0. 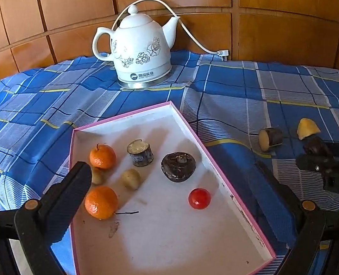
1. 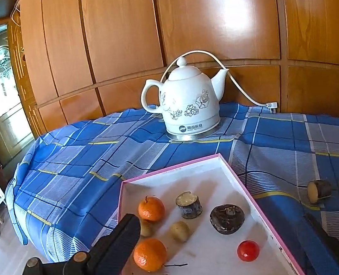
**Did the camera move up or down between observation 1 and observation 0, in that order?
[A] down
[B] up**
A

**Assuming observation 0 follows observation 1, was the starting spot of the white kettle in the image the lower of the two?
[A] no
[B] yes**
B

